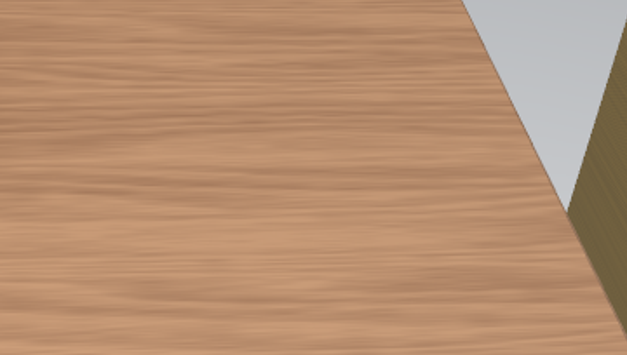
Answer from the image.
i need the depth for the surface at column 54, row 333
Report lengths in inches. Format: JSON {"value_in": 11.1}
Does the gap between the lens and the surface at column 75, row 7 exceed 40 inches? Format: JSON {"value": false}
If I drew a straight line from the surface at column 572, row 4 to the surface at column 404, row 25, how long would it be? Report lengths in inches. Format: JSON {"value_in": 63.5}
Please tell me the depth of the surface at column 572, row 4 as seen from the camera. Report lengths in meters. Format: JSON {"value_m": 1.955}
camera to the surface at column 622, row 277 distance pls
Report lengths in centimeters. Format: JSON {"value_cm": 57.9}
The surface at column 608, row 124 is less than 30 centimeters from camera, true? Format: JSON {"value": false}
